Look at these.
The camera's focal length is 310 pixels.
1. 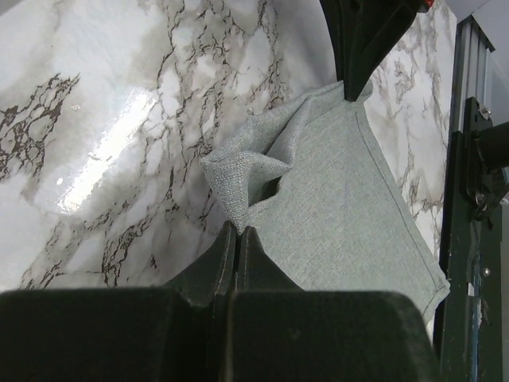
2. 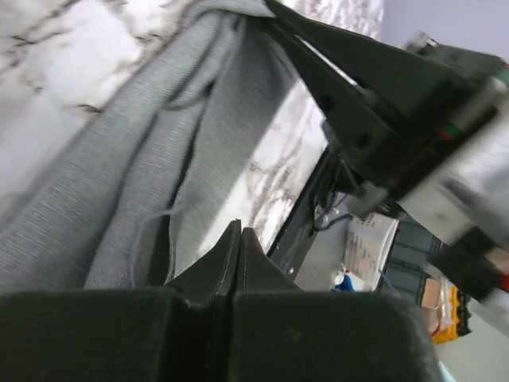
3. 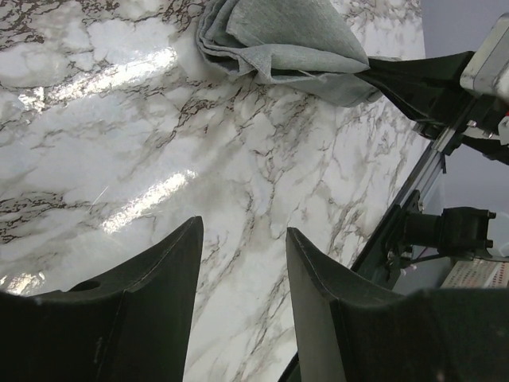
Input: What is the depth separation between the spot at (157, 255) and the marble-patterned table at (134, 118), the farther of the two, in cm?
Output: roughly 11.0 cm
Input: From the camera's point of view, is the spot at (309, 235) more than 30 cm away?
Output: yes
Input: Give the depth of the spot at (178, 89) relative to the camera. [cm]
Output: roughly 23.7 cm
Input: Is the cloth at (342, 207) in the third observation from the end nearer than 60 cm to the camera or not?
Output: yes
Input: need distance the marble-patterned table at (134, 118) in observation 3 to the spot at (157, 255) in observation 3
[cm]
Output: roughly 14.1 cm
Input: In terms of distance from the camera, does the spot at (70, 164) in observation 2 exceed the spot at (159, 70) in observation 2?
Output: no
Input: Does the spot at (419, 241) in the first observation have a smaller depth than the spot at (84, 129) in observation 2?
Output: no
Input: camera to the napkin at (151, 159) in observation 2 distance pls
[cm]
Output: roughly 13.7 cm
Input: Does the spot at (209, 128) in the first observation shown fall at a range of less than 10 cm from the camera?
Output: no
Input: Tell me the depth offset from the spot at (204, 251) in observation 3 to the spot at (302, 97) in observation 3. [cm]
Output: roughly 8.8 cm
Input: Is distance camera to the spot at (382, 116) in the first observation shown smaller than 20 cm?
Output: no
